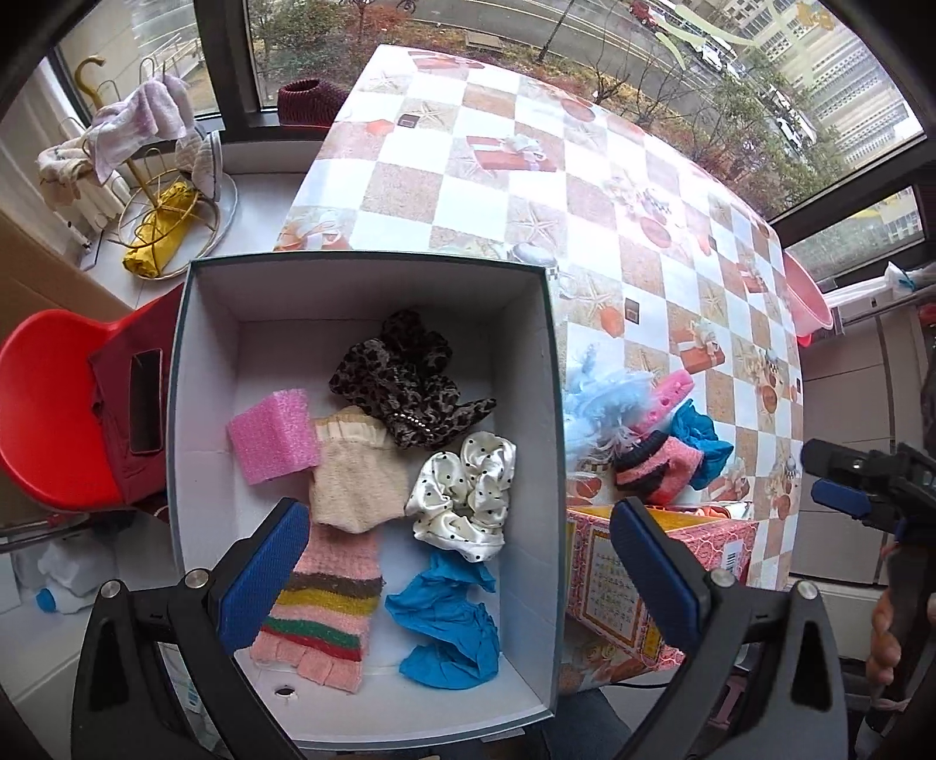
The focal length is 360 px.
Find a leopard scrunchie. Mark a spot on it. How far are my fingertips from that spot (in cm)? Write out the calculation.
Where the fingertips would meet: at (458, 492), depth ≈ 13.1 cm
Leopard scrunchie: at (403, 380), depth ≈ 23.3 cm
Forward = object depth - fingertip depth = 23.3 - 13.1 = 10.2 cm
Right of the fingertips ≈ -3.6 cm
Down from the fingertips ≈ -4.7 cm
Straight-line distance = √(forward² + right² + down²) = √(10.2² + (-3.6)² + (-4.7)²) = 11.8 cm
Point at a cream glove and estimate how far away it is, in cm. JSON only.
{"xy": [357, 473], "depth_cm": 20.7}
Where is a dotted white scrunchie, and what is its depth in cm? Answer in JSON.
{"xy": [468, 494], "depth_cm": 22.9}
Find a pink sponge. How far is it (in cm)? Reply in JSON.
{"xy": [272, 435], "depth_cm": 18.4}
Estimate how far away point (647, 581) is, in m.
0.078
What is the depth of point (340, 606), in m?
0.206
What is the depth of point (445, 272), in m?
0.193
